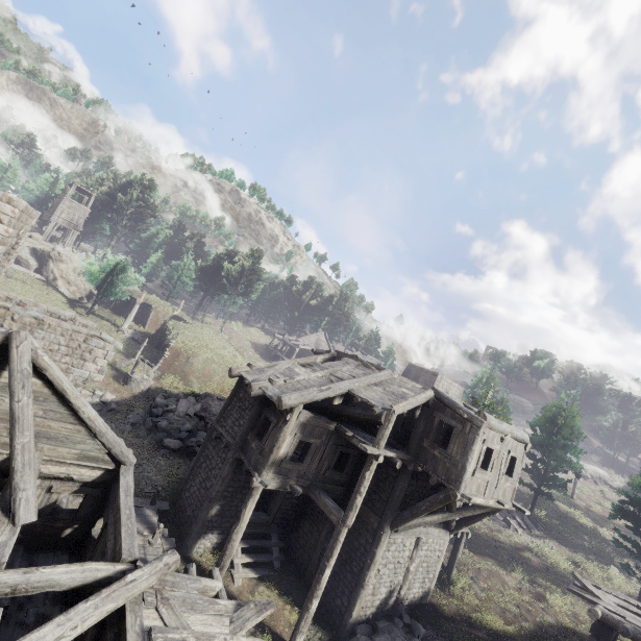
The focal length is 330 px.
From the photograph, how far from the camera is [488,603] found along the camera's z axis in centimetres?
1678

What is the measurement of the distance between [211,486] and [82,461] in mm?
5714

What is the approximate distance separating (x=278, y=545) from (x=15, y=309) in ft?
54.0

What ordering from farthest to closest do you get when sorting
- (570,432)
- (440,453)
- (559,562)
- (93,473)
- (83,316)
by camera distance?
(83,316), (570,432), (559,562), (440,453), (93,473)

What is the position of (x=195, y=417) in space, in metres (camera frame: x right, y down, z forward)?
(-8.51, 6.61, 22.92)

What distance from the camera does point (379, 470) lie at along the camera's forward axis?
14.7m

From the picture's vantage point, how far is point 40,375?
31.7 feet

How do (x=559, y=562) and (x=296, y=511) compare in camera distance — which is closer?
(x=296, y=511)

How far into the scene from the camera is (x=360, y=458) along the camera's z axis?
1569 cm

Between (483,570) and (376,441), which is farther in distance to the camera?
(483,570)

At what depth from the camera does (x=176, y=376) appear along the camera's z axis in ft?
91.5

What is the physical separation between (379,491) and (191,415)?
45.6 feet

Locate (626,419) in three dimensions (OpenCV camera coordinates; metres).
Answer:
(65.45, 21.19, 70.63)

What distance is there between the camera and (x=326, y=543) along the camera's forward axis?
15.1 meters

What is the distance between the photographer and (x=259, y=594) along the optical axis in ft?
44.5

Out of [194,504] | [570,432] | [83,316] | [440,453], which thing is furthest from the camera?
[83,316]

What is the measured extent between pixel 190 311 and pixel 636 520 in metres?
68.6

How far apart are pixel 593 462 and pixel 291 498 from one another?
79.8 metres

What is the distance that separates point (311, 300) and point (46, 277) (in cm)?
4348

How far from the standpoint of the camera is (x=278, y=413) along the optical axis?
13939 mm

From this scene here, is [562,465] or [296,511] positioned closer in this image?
[296,511]

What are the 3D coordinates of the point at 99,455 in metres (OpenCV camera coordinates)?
(-7.04, 4.32, 10.78)

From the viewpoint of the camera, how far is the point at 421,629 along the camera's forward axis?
13835 mm
